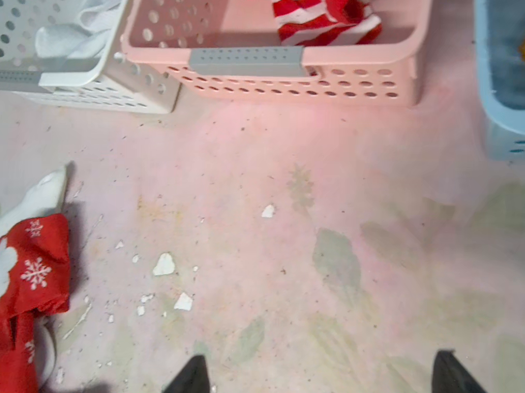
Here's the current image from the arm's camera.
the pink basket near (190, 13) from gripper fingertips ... 293 mm
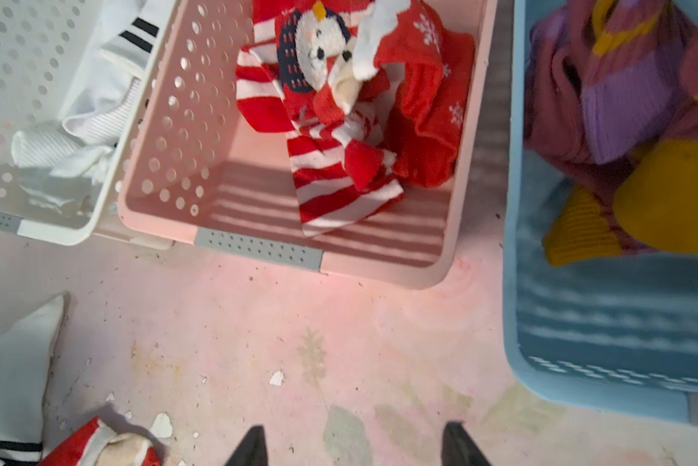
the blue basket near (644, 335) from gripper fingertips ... 222 mm
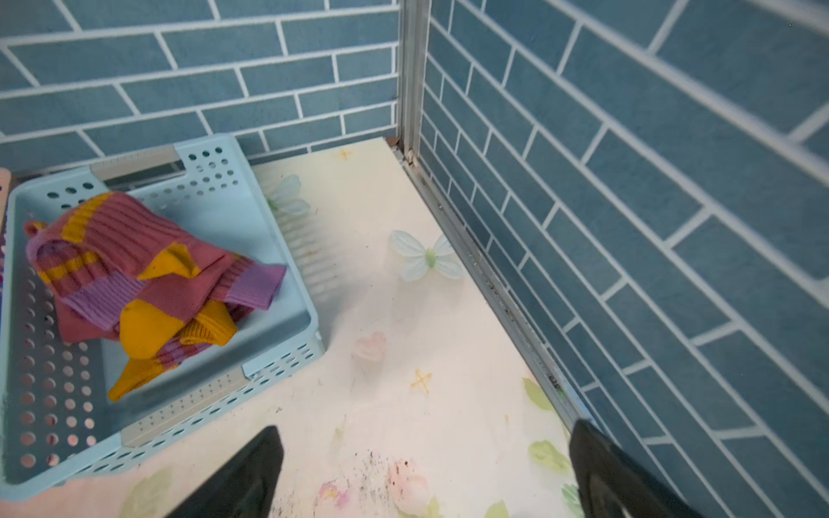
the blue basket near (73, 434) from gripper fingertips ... 327 mm
